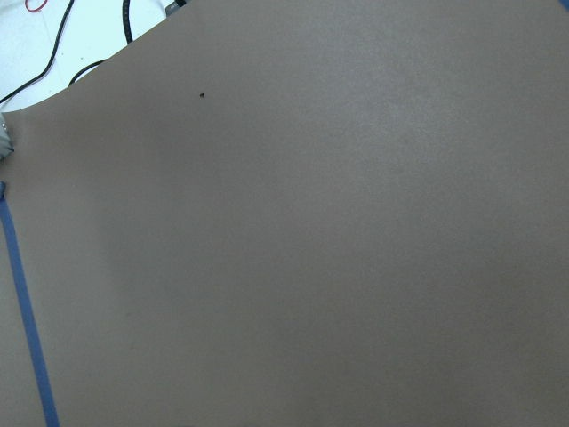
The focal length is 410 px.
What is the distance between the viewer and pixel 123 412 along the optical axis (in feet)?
0.844

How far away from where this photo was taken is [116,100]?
31.6cm

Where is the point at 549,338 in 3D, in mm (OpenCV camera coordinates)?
(128, 61, 198)

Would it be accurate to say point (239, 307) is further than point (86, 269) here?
No

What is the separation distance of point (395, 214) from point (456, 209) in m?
0.032

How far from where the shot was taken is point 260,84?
280 millimetres

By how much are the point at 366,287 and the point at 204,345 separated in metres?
0.105

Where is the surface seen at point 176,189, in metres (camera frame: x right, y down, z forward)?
(-0.075, -0.016, 0.283)

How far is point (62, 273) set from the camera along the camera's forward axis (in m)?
0.296

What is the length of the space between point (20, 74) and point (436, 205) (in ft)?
1.760

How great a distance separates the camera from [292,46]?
0.913ft

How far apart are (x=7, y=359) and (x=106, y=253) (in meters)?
0.107

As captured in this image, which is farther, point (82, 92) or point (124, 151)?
point (82, 92)

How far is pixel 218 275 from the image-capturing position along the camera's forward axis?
0.847 ft

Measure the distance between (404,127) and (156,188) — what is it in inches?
6.69

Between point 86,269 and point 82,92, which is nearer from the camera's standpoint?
point 86,269

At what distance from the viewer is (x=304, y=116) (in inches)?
10.42

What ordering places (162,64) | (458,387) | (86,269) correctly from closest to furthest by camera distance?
(458,387)
(86,269)
(162,64)

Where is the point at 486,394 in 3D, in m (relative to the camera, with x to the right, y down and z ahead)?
(0.099, 0.090, 0.201)

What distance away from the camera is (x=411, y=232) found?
0.228 meters

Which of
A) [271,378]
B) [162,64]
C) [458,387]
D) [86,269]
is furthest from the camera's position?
[162,64]

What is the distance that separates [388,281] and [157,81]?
220 mm

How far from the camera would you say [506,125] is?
22.5 cm
